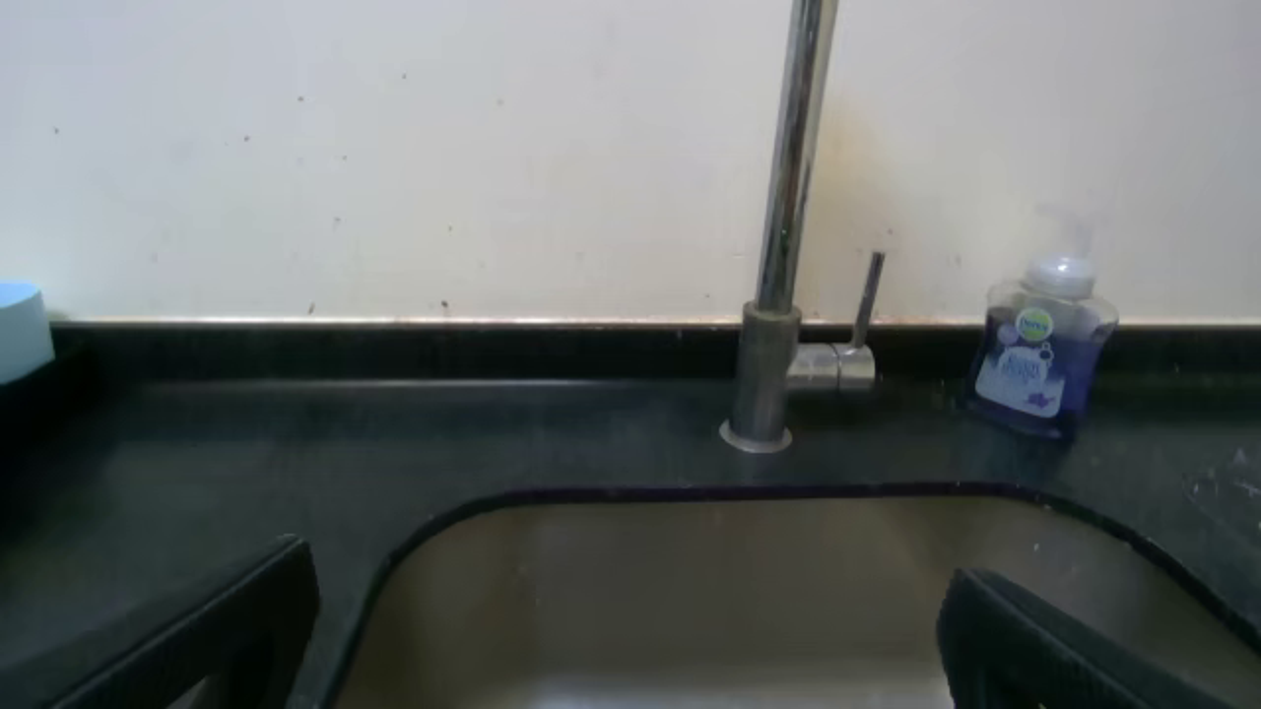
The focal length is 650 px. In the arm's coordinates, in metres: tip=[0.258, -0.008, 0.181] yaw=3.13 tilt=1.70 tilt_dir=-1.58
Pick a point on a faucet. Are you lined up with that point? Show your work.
Faucet: pixel (789, 217)
Spot straight below the gripper: below the picture
Error right in the picture ≈ 0.064 m
Error up in the picture ≈ 0.262 m
Picture right, in the arm's axes = (cos(yaw), sin(yaw)) = (cos(3.13), sin(3.13)) = (-1.000, 0.012)
Picture up, in the arm's axes = (-sin(yaw), cos(yaw)) = (-0.012, -1.000)
Move = error right * picture right + error up * picture up = 0.064 * (-1.000, 0.012) + 0.262 * (-0.012, -1.000) = (-0.067, -0.261) m
Target = tip + move = (0.258, -0.008) + (-0.067, -0.261) = (0.191, -0.269) m
Length of the move = sqrt((-0.067)^2 + (-0.261)^2) = 0.269 m
Lined up (within 0.02 m)? 0.269 >= 0.02, so no
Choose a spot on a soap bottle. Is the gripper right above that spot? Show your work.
Soap bottle: pixel (1029, 355)
Spot straight below the gripper: below the picture
Error right in the picture ≈ 0.223 m
Error up in the picture ≈ 0.292 m
Picture right, in the arm's axes = (cos(yaw), sin(yaw)) = (cos(3.13), sin(3.13)) = (-1.000, 0.012)
Picture up, in the arm's axes = (-sin(yaw), cos(yaw)) = (-0.012, -1.000)
Move = error right * picture right + error up * picture up = 0.223 * (-1.000, 0.012) + 0.292 * (-0.012, -1.000) = (-0.227, -0.289) m
Target = tip + move = (0.258, -0.008) + (-0.227, -0.289) = (0.031, -0.297) m
Length of the move = sqrt((-0.227)^2 + (-0.289)^2) = 0.367 m
Lined up (within 0.02 m)? 0.367 >= 0.02, so no
